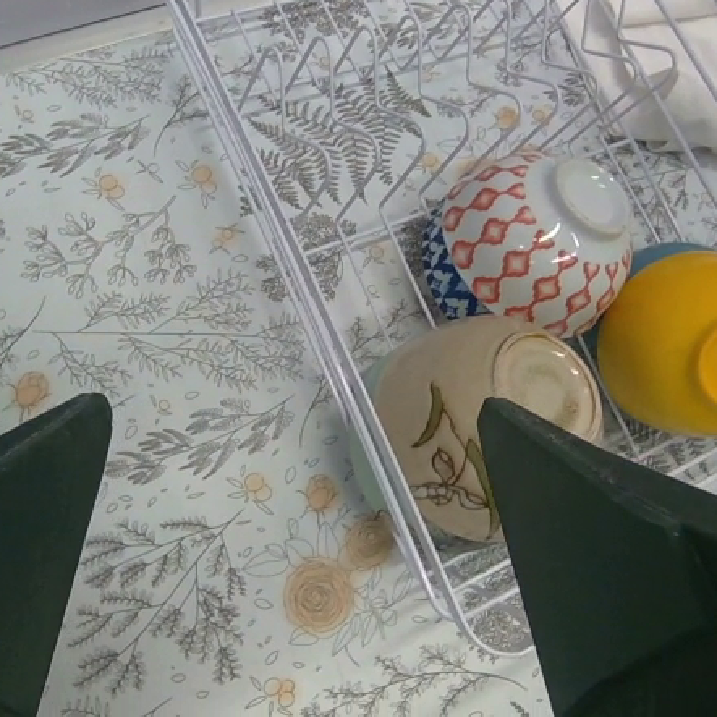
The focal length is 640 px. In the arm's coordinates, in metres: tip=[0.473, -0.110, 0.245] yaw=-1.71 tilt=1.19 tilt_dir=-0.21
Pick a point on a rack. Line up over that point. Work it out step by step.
Rack: pixel (353, 94)
Spot straight below the gripper: (227, 482)
Offset right in the picture ~ 0.074 m
Offset up in the picture ~ 0.262 m
Picture right, in the arm's axes = (cos(yaw), sin(yaw)) = (cos(-1.71), sin(-1.71)) = (-0.139, -0.990)
Picture up, in the arm's axes = (-sin(yaw), cos(yaw)) = (0.990, -0.139)
Move = offset right * picture right + offset up * picture up = 0.074 * (-0.139, -0.990) + 0.262 * (0.990, -0.139) = (0.249, -0.110) m
Target = tip + move = (0.473, -0.110) + (0.249, -0.110) = (0.722, -0.220) m
Length of the move = sqrt(0.249**2 + (-0.110)**2) = 0.272 m
Lined up before the move (within 0.02 m)? 0.272 >= 0.02, so no
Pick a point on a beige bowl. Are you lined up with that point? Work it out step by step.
Beige bowl: pixel (432, 384)
Spot straight below the gripper: (227, 482)
Offset right in the picture ~ 0.088 m
Offset up in the picture ~ 0.040 m
Picture right, in the arm's axes = (cos(yaw), sin(yaw)) = (cos(-1.71), sin(-1.71)) = (-0.139, -0.990)
Picture up, in the arm's axes = (-sin(yaw), cos(yaw)) = (0.990, -0.139)
Move = offset right * picture right + offset up * picture up = 0.088 * (-0.139, -0.990) + 0.040 * (0.990, -0.139) = (0.027, -0.093) m
Target = tip + move = (0.473, -0.110) + (0.027, -0.093) = (0.500, -0.203) m
Length of the move = sqrt(0.027**2 + (-0.093)**2) = 0.097 m
Lined up (within 0.02 m)? 0.097 >= 0.02, so no
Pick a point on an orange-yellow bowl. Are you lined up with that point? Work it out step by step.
Orange-yellow bowl: pixel (706, 337)
Spot straight below the gripper: (227, 482)
Offset right in the picture ~ 0.237 m
Offset up in the picture ~ 0.071 m
Picture right, in the arm's axes = (cos(yaw), sin(yaw)) = (cos(-1.71), sin(-1.71)) = (-0.139, -0.990)
Picture up, in the arm's axes = (-sin(yaw), cos(yaw)) = (0.990, -0.139)
Move = offset right * picture right + offset up * picture up = 0.237 * (-0.139, -0.990) + 0.071 * (0.990, -0.139) = (0.037, -0.244) m
Target = tip + move = (0.473, -0.110) + (0.037, -0.244) = (0.510, -0.354) m
Length of the move = sqrt(0.037**2 + (-0.244)**2) = 0.247 m
Lined up (within 0.02 m)? 0.247 >= 0.02, so no
